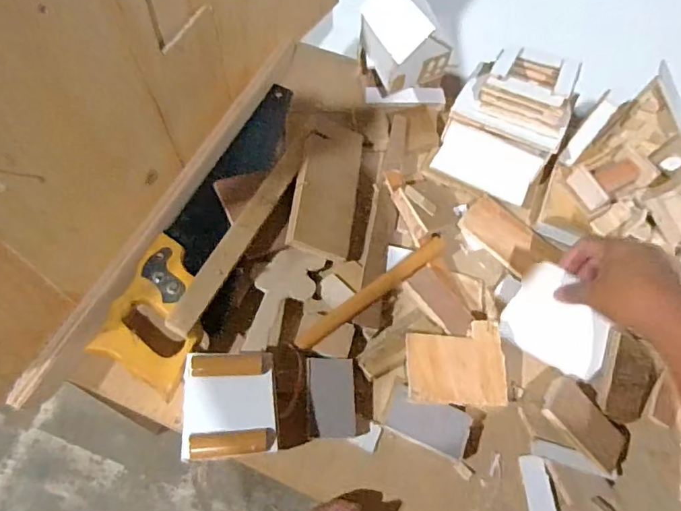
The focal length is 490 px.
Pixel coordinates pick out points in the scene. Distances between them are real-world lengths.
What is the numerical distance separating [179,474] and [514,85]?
3.574 feet

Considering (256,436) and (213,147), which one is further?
(213,147)

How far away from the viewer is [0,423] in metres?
1.115

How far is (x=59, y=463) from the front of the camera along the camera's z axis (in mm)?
1139

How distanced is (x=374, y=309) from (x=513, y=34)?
74.4 centimetres

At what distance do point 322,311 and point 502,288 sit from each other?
20.2 centimetres

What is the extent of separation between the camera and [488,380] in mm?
494

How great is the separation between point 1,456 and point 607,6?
1.627 meters

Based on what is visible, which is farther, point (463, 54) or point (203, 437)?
point (463, 54)

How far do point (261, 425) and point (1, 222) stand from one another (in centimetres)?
27.5

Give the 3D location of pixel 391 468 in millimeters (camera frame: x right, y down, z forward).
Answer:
(46, 201, 471)

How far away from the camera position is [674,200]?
561 mm

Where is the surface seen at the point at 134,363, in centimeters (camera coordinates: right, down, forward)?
(-19.7, 10.2, 45.2)

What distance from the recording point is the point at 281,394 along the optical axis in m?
0.471

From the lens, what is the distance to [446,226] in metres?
0.593

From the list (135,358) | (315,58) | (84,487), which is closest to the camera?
(135,358)

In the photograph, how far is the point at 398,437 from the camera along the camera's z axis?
481mm

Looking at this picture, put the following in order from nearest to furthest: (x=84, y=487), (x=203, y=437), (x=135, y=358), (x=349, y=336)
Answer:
(x=203, y=437), (x=135, y=358), (x=349, y=336), (x=84, y=487)

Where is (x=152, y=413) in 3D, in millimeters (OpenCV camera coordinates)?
(-183, 154, 464)

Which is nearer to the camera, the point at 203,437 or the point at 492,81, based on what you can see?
the point at 203,437

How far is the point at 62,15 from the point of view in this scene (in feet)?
1.180

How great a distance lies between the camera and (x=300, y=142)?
580 mm

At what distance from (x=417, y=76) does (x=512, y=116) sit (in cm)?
12.4
